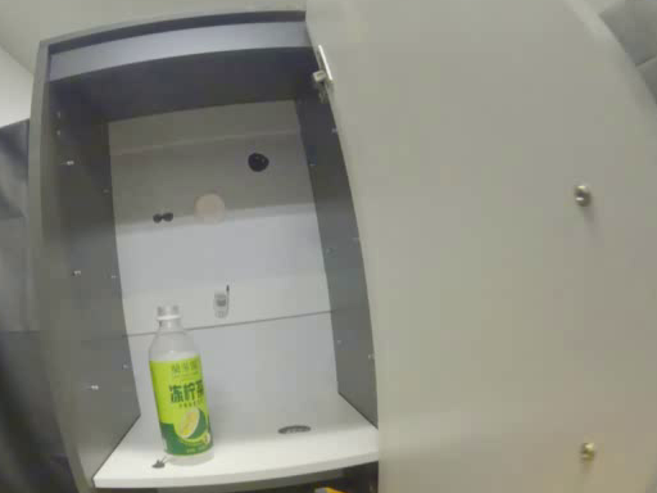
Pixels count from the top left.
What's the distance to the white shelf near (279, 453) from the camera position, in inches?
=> 10.8 in.
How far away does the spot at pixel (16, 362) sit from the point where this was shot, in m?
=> 0.418 m.
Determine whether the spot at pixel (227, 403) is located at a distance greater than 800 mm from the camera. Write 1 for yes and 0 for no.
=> 0
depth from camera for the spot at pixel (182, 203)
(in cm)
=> 40.7 cm.
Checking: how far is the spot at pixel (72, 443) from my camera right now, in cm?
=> 19.7 cm.
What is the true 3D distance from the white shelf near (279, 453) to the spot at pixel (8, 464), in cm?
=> 47.6 cm.
